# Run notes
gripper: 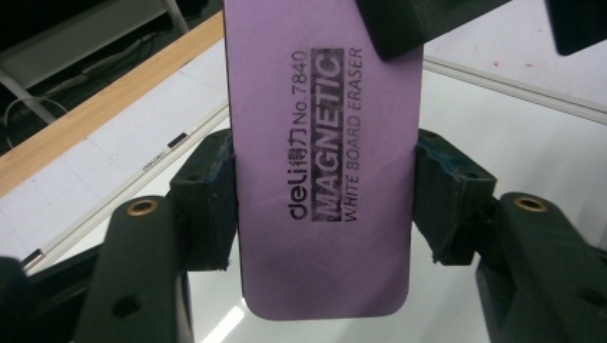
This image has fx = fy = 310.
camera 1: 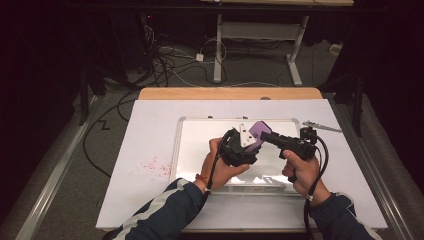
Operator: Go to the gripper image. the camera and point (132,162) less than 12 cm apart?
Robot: no
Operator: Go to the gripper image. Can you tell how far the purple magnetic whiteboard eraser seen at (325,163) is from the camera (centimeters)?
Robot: It's roughly 7.9 cm from the lens.
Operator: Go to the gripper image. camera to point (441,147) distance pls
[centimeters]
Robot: 9.0 cm or so.
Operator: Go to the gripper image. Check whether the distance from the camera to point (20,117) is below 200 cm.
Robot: yes
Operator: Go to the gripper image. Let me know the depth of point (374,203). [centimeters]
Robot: It's 9.1 cm away.
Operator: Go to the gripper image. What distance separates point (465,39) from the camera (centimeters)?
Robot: It's about 30.9 cm away.
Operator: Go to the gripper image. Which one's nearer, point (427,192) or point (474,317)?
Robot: The closer one is point (427,192).
